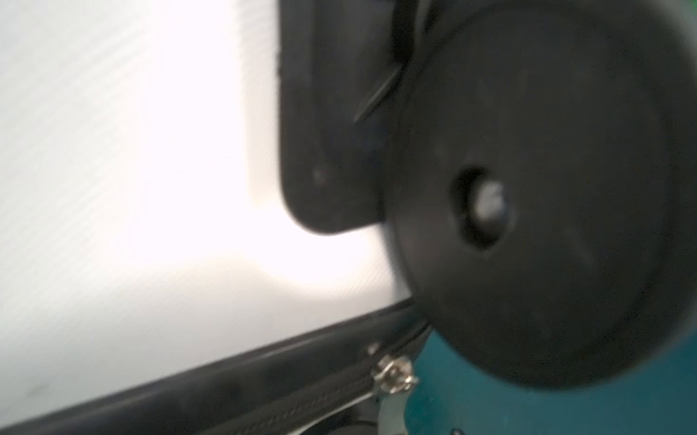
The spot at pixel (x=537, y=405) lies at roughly 19.7 cm from the camera.
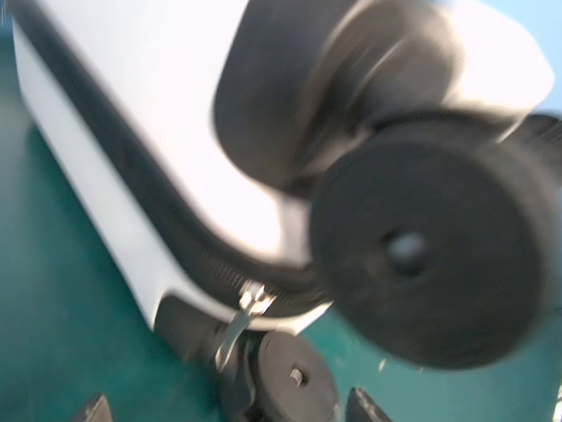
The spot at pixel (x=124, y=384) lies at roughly 16.9 cm from the camera.
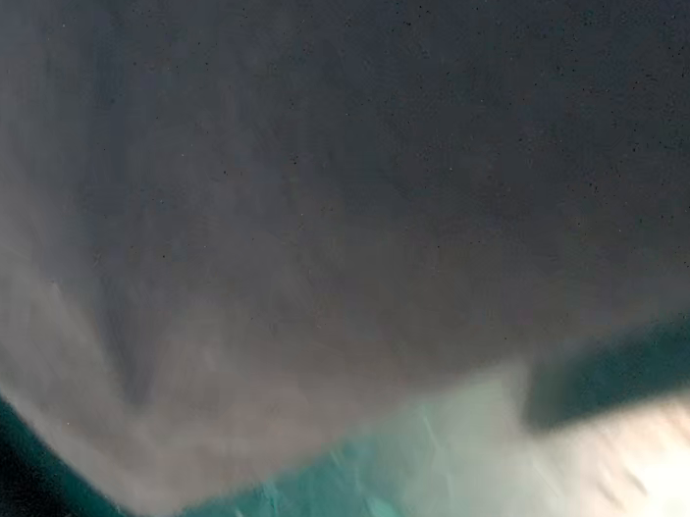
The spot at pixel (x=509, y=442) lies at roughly 10.5 cm from the camera.
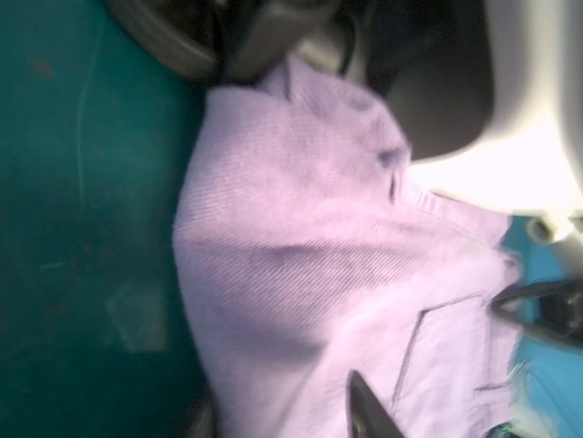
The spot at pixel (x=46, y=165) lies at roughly 6.2 cm from the camera.
